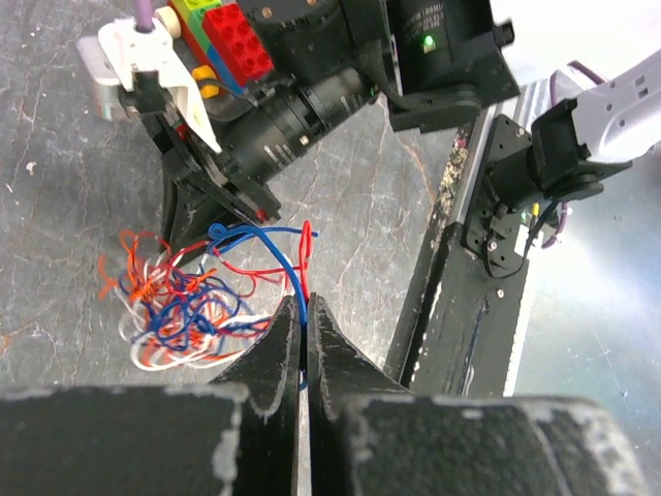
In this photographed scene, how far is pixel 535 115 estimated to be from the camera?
24.21 inches

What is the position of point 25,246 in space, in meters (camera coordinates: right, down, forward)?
(-0.230, -0.001, 0.323)

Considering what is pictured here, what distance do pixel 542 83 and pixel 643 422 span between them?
46.8 centimetres

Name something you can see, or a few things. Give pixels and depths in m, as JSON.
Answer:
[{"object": "knot", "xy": [176, 305], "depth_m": 0.342}]

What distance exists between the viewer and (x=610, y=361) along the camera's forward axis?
57.3 centimetres

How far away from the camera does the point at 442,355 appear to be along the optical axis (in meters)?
0.465

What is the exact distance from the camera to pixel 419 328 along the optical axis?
0.465m

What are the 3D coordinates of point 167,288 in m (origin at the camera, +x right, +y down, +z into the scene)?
(-0.127, 0.032, 0.341)

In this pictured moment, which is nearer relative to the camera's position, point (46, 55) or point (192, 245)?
point (192, 245)

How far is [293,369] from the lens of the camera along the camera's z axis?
89 mm

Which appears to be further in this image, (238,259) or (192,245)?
(238,259)

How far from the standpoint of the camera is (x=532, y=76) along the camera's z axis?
0.264m

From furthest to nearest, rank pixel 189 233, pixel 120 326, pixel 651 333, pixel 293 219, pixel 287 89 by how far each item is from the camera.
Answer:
pixel 651 333 > pixel 293 219 > pixel 120 326 > pixel 189 233 > pixel 287 89

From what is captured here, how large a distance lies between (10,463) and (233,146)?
0.844 ft

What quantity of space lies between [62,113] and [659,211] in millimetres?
801

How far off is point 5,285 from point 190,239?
14.0 cm

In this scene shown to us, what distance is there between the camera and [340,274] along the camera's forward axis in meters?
0.436

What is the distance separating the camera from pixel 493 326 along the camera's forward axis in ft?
1.643
